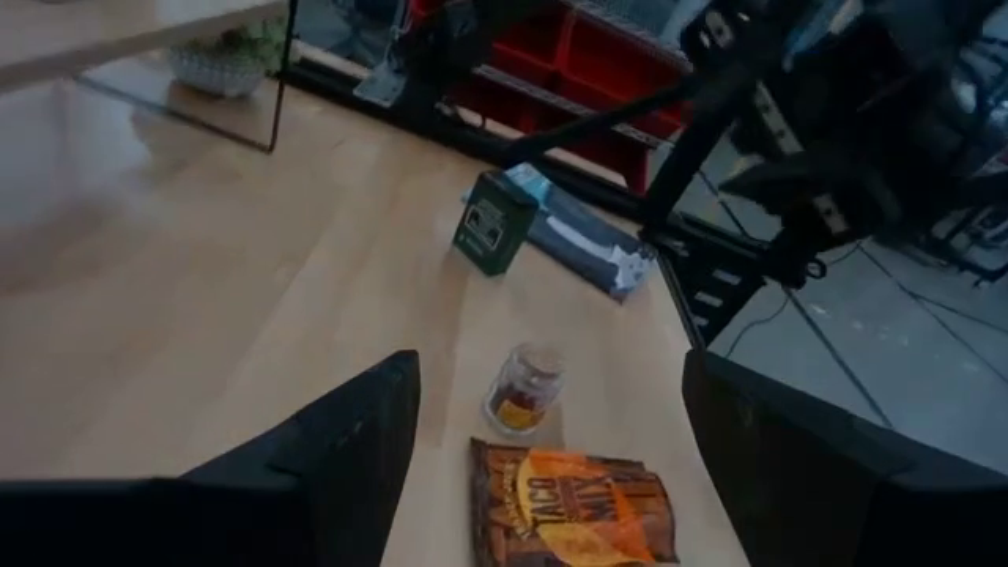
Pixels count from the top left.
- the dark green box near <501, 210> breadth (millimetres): 64
